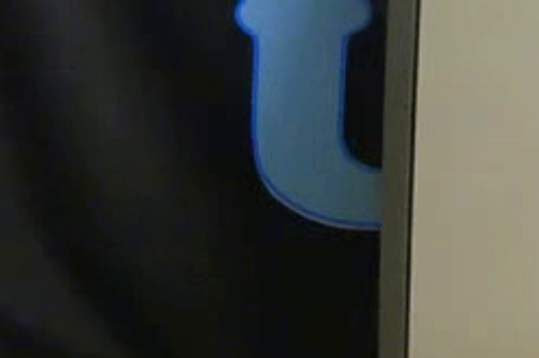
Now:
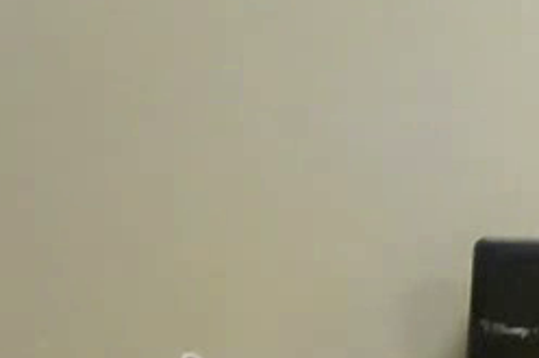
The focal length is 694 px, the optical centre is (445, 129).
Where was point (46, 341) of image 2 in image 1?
out of view
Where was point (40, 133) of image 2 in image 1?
out of view
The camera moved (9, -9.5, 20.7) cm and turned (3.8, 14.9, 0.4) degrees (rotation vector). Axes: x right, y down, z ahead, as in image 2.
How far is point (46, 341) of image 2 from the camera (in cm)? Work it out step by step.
Same point in image 1: out of view, so can't triangulate
Estimated depth ≈ 17.4 cm
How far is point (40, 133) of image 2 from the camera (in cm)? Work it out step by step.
Same point in image 1: out of view, so can't triangulate
Estimated depth ≈ 17.3 cm
